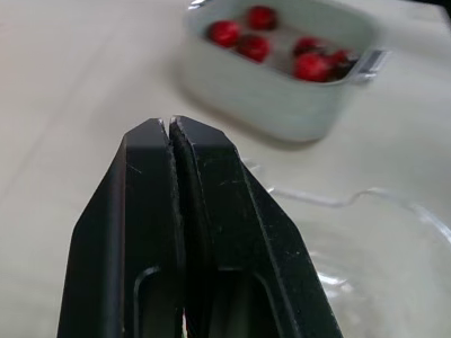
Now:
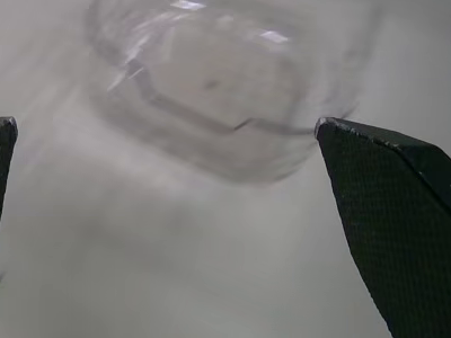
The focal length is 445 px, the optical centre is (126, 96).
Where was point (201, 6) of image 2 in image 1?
hidden
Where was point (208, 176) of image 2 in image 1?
out of view
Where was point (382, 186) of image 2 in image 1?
on the gripper
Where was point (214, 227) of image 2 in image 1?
out of view
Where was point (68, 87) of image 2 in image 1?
out of view
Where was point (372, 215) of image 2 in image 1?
on the gripper
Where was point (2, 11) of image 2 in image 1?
out of view
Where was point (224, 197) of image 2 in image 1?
out of view
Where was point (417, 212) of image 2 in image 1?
on the gripper
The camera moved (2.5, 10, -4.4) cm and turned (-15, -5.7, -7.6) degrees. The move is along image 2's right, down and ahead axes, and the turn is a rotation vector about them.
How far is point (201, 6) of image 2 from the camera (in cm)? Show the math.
Match in image 1: hidden, so can't triangulate
Depth by eye ~ 35.6 cm
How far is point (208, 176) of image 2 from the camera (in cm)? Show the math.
Match in image 1: out of view, so can't triangulate
Depth by eye ~ 26.9 cm
